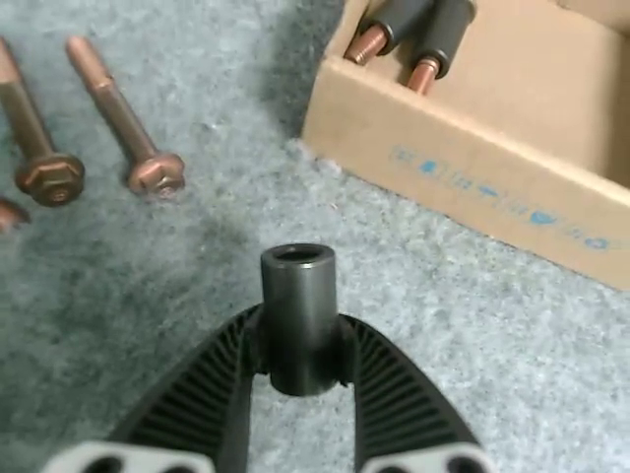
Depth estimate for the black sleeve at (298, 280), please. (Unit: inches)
I'd say 4.3 in.
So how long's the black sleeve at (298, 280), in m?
close to 0.039 m
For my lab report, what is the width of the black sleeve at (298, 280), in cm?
I'd estimate 2.2 cm.
